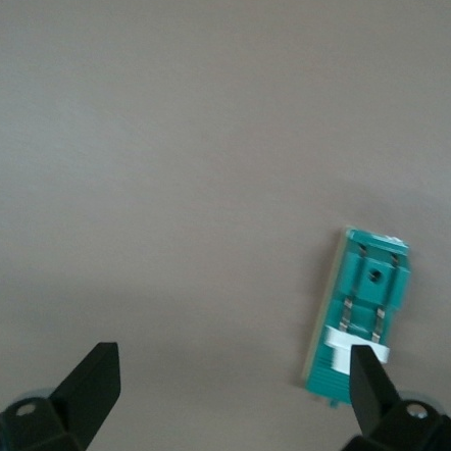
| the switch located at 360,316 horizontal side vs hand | Right. |
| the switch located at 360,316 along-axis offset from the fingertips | 98 millimetres. |
